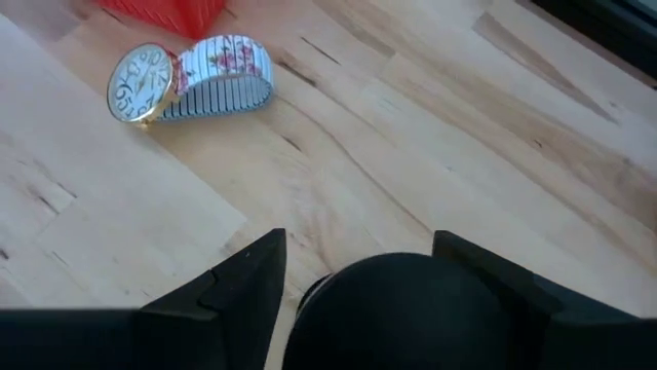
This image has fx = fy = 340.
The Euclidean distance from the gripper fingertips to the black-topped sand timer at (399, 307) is 46 mm.
